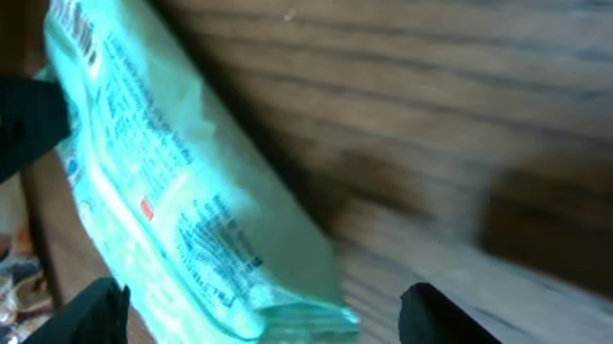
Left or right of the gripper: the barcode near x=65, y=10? Hmm, left.
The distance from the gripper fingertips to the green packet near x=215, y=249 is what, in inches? It measures 1 in.
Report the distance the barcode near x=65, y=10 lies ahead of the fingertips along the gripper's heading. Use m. I'd say 0.07 m.
